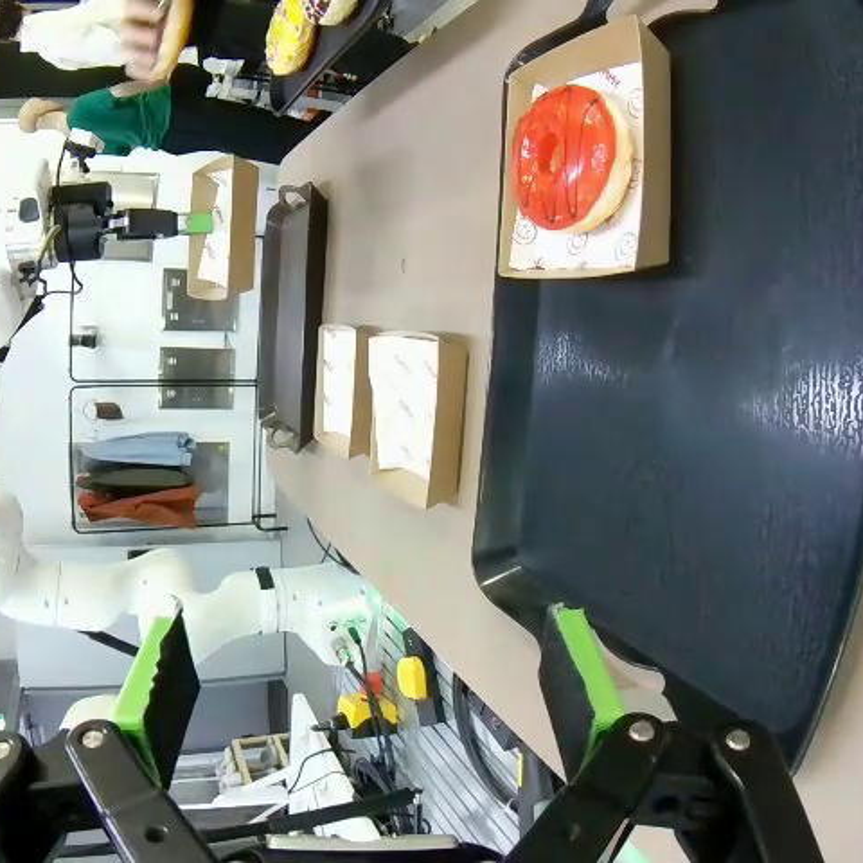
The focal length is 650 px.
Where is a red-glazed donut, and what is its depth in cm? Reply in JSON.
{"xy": [572, 139], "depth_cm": 32.5}
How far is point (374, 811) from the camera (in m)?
0.76
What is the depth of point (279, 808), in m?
1.02
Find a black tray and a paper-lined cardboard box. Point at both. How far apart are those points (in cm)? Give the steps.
Black tray: at (693, 412), depth ≈ 30.0 cm
Paper-lined cardboard box: at (416, 369), depth ≈ 57.4 cm
Offset across the image ≈ 12.8 cm
Depth offset = 57.4 - 30.0 = 27.4 cm
Distance = √(offset across the image² + depth offset²) = √(12.8² + 27.4²) = 30.2 cm
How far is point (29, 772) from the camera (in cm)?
8.9
